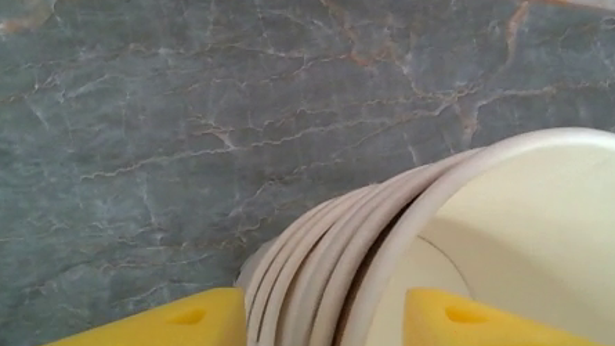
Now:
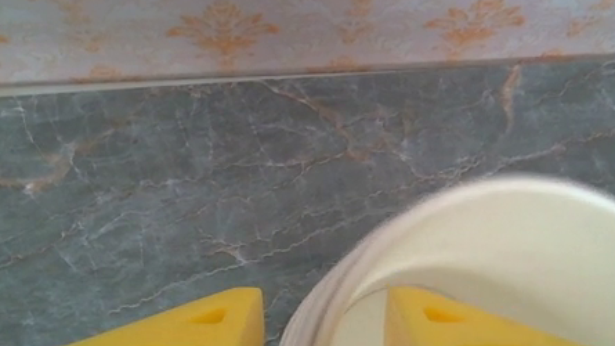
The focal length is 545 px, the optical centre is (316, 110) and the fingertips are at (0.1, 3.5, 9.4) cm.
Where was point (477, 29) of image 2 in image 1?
out of view
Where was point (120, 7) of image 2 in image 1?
out of view
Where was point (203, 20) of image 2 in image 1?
out of view
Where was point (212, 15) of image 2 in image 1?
out of view
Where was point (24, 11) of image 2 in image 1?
out of view
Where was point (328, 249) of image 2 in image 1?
[319, 149]
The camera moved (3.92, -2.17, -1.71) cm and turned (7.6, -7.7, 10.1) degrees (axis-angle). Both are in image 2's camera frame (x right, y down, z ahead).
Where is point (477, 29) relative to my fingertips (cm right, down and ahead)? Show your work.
Match in image 1: out of view, so can't triangulate
Depth by eye ≈ 32.1 cm
Right of the camera = (x - centre x) · depth / focal length = (477 - 316) · 32.1 / 545 = 9.5 cm
Down from the camera = (y - centre y) · depth / focal length = (29 - 110) · 32.1 / 545 = -4.8 cm
From the fingertips = (right, down, depth) - fingertips = (9.5, -4.8, 32.1) - (0.1, 3.5, 9.4) = (9.4, -8.3, 22.7) cm
Is that point where the fingertips would close? no
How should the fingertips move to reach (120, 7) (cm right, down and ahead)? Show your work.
Match in image 1: out of view, so can't triangulate
Depth by eye ≈ 26.5 cm
Right of the camera = (x - centre x) · depth / focal length = (120 - 316) · 26.5 / 545 = -9.5 cm
Down from the camera = (y - centre y) · depth / focal length = (7 - 110) · 26.5 / 545 = -5.0 cm
From the fingertips = (right, down, depth) - fingertips = (-9.5, -5.0, 26.5) - (0.1, 3.5, 9.4) = (-9.6, -8.5, 17.1) cm
Is that point where the fingertips would close? no
